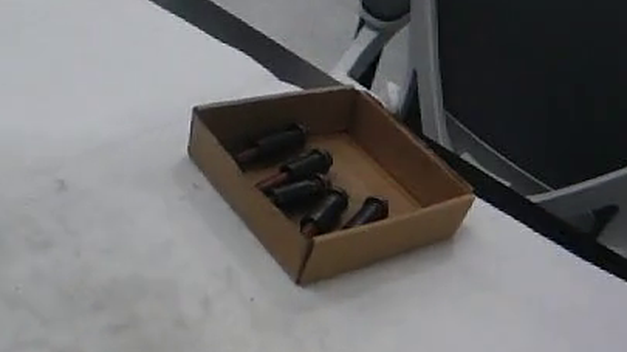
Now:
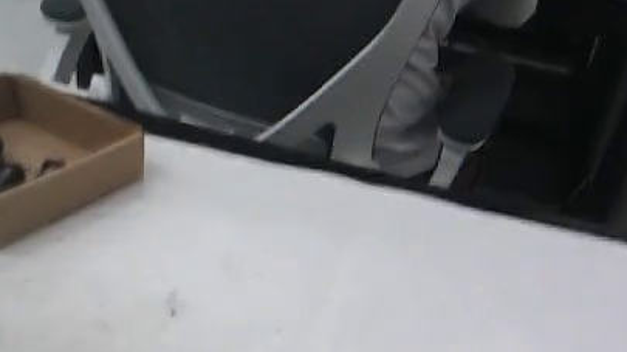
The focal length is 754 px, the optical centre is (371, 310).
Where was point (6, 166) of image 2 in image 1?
[334, 192]
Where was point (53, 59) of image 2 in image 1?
[353, 54]
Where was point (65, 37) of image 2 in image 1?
[372, 34]
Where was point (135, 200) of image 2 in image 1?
[442, 264]
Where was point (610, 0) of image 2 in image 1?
out of view
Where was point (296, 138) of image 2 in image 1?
[574, 211]
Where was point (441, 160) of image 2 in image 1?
out of view
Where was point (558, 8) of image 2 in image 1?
out of view
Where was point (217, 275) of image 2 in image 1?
out of view
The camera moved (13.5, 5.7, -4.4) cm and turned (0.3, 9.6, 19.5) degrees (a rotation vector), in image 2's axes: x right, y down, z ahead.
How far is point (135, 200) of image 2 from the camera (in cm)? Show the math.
In image 1: (442, 264)
Lens distortion: small
Without the rotation = (442, 264) rotated by (-0.3, -9.6, -19.5) degrees = (299, 268)
Parallax in x = 299 - 135 = 164 px
Pixels from centre = 299 - 371 = -72 px
Depth = (focal length * move right - pixels from centre * move ahead) / parallax = (754 * 13.5 - (-72) * (-4.4)) / 164 = (10179 - 316.8) / 164 = 9862.2 / 164 = 60.1 cm
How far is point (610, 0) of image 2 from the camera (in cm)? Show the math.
In image 1: out of view, so can't triangulate
Depth: about 132.2 cm
